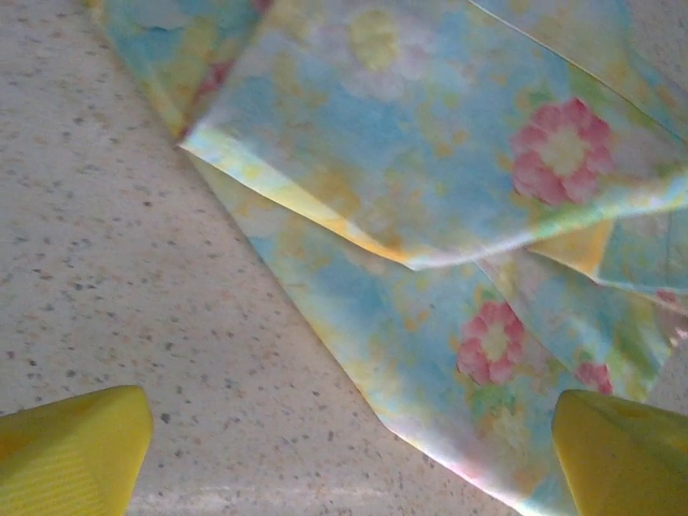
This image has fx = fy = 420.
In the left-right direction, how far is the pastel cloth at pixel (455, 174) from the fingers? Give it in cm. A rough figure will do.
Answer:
right 5 centimetres
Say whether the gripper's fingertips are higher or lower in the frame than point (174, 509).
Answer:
higher
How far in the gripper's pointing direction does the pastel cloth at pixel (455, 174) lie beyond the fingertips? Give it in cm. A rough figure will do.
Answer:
approx. 11 centimetres
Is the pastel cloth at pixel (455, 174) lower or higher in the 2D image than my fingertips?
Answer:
higher
